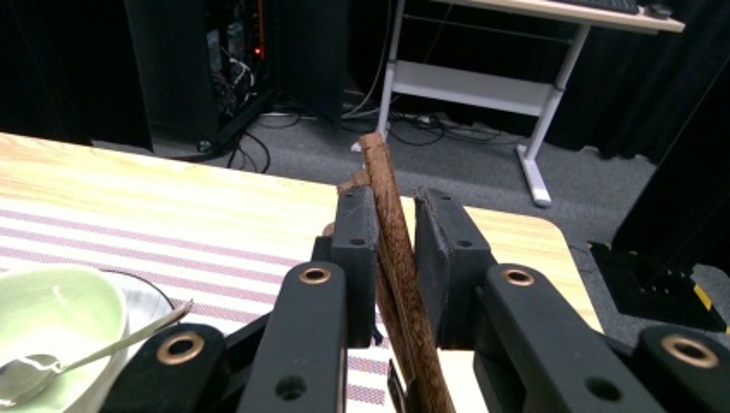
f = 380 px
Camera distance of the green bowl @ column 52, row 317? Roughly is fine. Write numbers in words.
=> Twenty-six centimetres.
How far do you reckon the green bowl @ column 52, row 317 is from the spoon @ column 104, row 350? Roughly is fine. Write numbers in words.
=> Nine centimetres.
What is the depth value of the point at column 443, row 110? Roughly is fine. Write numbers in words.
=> Two hundred nine centimetres.
